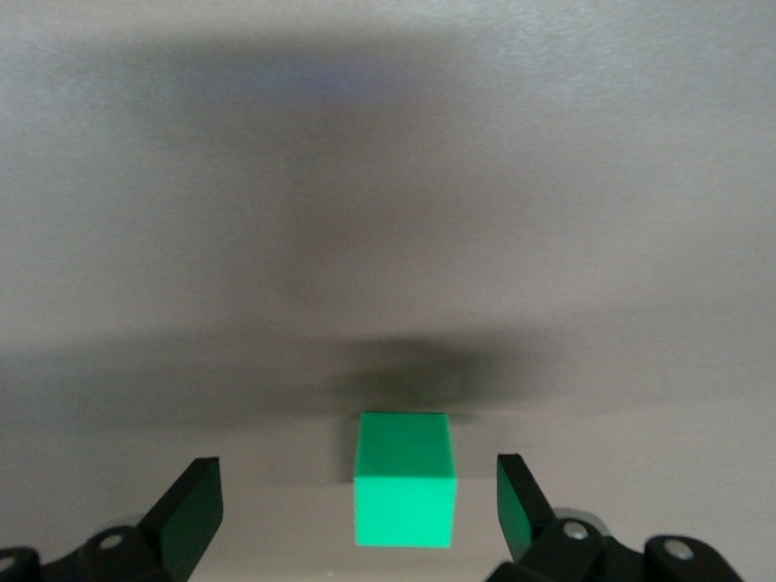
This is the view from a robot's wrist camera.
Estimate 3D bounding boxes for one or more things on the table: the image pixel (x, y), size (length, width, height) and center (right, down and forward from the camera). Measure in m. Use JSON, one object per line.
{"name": "green cube", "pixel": [405, 480], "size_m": [0.034, 0.031, 0.038], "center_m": [0.006, 0.069, 0.179]}

